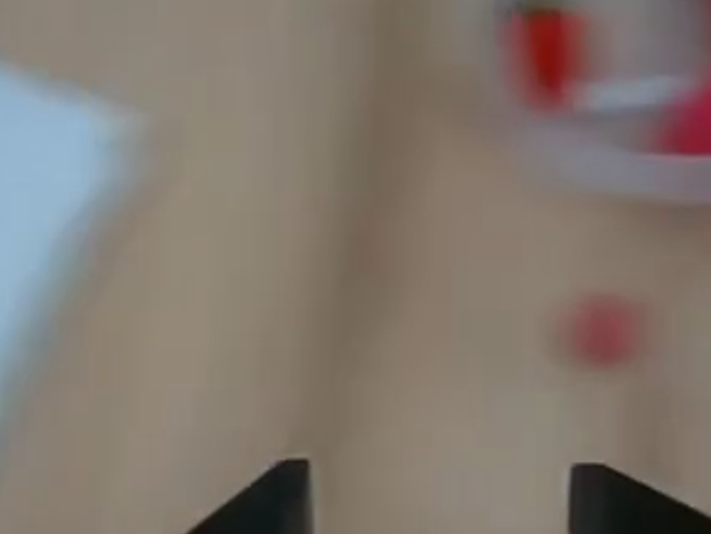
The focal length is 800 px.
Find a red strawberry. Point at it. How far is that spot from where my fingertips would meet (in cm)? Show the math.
Where the fingertips would meet: pixel (443, 506), depth ≈ 11.0 cm
Red strawberry: pixel (547, 25), depth ≈ 36.4 cm
Ahead = object depth − fingertip depth = 36.4 − 11.0 = 25.4 cm
Right of the fingertips ≈ 7.1 cm
Down from the fingertips ≈ -17.5 cm
Distance = √(ahead² + right² + down²) = √(25.4² + 7.1² + (-17.5)²) = 31.7 cm
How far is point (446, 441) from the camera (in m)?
0.323
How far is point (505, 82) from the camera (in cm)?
35.7
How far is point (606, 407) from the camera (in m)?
0.328
